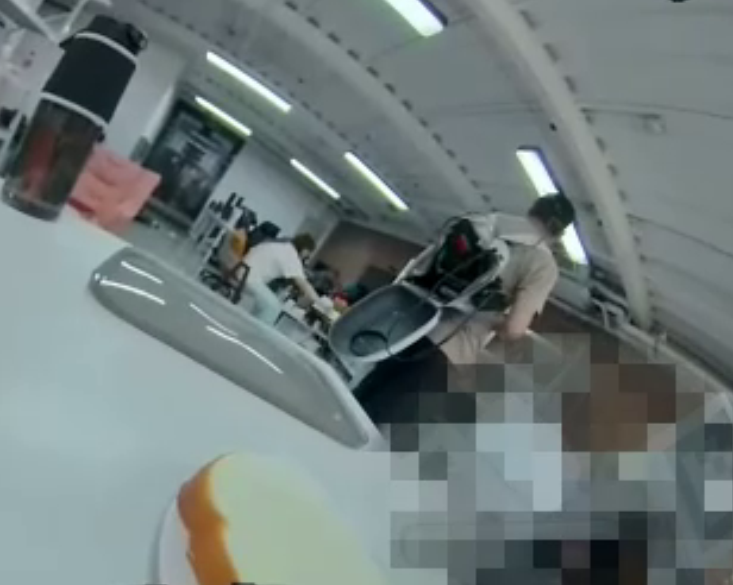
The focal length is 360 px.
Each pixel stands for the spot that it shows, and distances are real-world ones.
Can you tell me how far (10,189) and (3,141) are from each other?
122.42 inches

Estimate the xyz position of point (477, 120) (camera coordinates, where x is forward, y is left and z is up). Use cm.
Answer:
(355.0, -106.7, 157.5)

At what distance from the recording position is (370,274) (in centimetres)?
539.2

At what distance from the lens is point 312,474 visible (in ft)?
0.88

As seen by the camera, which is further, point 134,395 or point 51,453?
point 134,395

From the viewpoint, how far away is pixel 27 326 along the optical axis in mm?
157

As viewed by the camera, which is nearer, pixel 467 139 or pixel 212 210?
pixel 467 139

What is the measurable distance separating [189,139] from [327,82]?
2.48m

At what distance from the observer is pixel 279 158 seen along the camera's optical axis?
574.7cm

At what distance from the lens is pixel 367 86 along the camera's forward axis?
12.607ft

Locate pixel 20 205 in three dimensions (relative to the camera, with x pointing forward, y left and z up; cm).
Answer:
(30.2, 37.8, 13.7)

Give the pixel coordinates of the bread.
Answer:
(284, 538)

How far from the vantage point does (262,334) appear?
0.55 metres

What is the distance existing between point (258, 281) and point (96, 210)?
5.314ft

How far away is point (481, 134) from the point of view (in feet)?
12.22

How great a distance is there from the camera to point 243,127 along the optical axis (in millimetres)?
5619

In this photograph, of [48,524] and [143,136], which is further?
[143,136]

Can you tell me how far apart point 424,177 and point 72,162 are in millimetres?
5308
